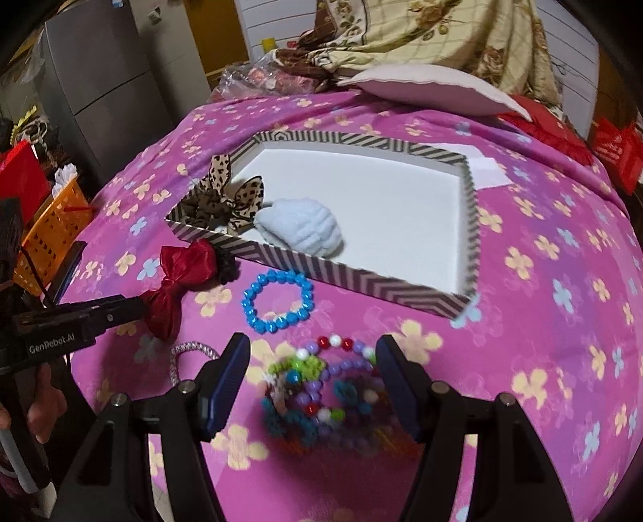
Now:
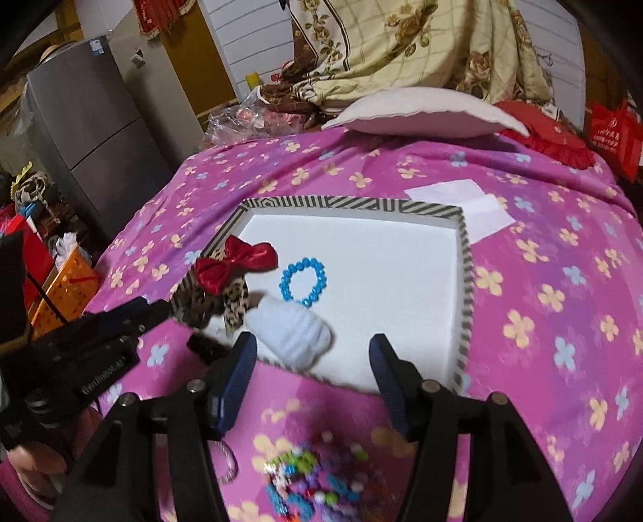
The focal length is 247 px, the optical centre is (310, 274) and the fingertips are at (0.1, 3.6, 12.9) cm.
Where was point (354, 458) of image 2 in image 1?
[366, 361]
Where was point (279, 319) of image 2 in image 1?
[294, 209]
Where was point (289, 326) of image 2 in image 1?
[304, 215]
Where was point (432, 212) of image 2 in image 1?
[438, 156]
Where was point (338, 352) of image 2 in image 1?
[345, 257]
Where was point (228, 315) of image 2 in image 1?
[235, 220]
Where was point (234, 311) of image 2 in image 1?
[243, 215]
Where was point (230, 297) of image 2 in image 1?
[242, 201]
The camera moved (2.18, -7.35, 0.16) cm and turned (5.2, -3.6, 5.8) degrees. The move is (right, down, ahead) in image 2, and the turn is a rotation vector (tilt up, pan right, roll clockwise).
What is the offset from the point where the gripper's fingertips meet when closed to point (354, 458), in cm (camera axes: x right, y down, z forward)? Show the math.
Same point in image 1: (366, 361)
Lens distortion: too large to triangulate
Depth by eye ≈ 15.2 cm
Right of the camera ≈ 3.5 cm
Down from the camera ≈ 14.4 cm
From the fingertips = (right, down, depth) - fingertips = (3.5, 14.4, 15.2) - (0.1, 3.6, 12.9) = (3.4, 10.8, 2.3) cm
Is that point where the fingertips would close? no
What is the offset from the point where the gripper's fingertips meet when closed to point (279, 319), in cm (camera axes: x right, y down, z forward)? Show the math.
Same point in image 1: (294, 209)
Lens distortion: small
Corrected for the turn = (294, 209) rotated by (-5.2, 3.6, -5.8) degrees = (304, 234)
Parallax in y = 234 - 319 = -85 px
Pixels from centre = 234 - 274 = -40 px
Depth = (focal length · move down - pixels from centre · move ahead) / parallax = (247 · (-7.35) - (-40) · 0.16) / (-85) = (-1815.45 - (-6.4)) / (-85) = -1809.05 / (-85) = 21.3 cm
Right of the camera = (x - centre x) · depth / focal length = (279 - 310) · 21.3 / 247 = -2.7 cm
Down from the camera = (y - centre y) · depth / focal length = (319 - 274) · 21.3 / 247 = 3.9 cm
From the fingertips = (right, down, depth) - fingertips = (-2.7, 3.9, 21.3) - (0.1, 3.6, 12.9) = (-2.8, 0.3, 8.4) cm
Is that point where the fingertips would close? no
